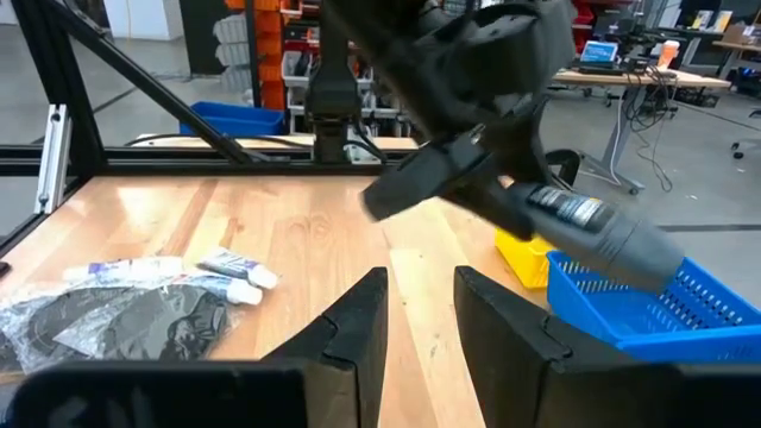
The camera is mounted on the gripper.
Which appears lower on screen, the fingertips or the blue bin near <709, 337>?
the blue bin near <709, 337>
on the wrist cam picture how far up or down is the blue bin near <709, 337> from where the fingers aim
down: 139 mm
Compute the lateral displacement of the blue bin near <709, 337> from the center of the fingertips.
right: 247 mm
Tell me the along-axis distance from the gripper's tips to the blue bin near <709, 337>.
roughly 152 mm
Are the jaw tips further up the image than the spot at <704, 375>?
yes
